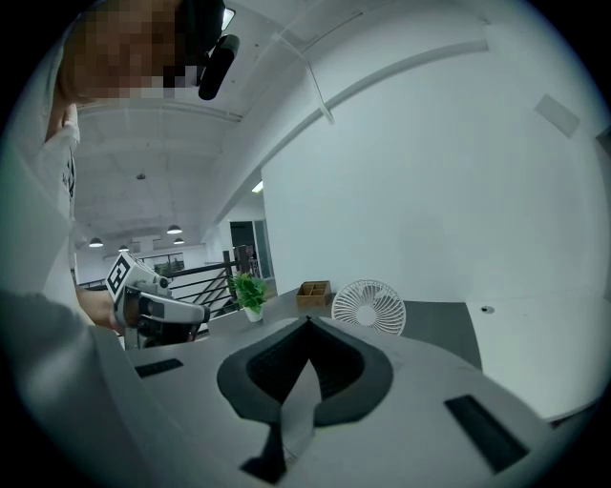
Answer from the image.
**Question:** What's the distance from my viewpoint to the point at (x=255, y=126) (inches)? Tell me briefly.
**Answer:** Depth: 59.8 inches.

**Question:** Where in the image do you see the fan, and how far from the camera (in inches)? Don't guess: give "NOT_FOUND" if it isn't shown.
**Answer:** (x=368, y=307), 10.2 inches

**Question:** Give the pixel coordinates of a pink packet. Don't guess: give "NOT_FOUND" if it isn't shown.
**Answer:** NOT_FOUND

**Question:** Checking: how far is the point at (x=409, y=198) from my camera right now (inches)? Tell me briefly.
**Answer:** The point at (x=409, y=198) sits about 24.8 inches away.

